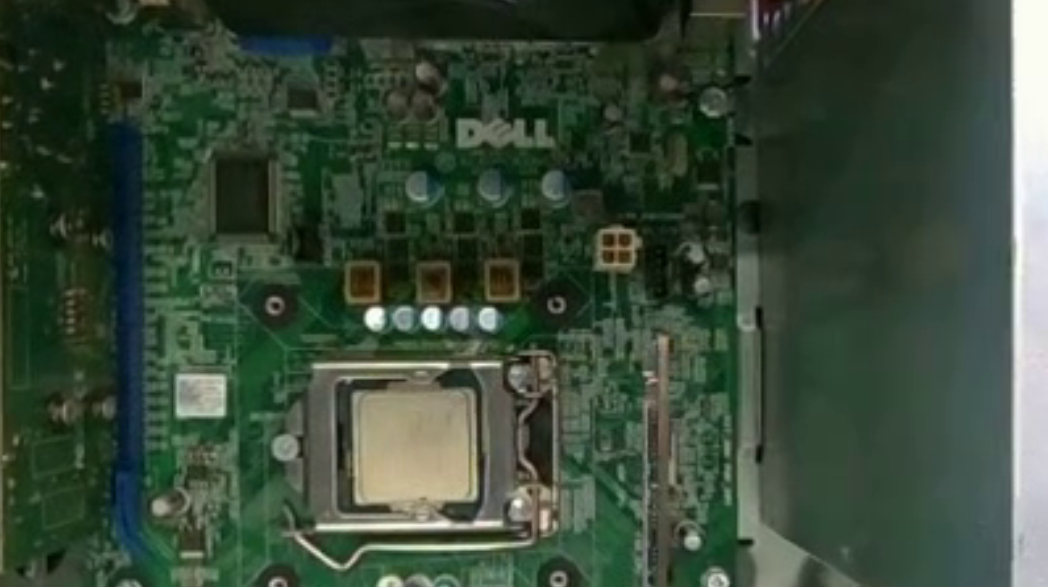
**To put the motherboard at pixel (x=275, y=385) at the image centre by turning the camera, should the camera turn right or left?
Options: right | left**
left

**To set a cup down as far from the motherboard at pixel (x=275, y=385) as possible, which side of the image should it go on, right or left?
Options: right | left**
right

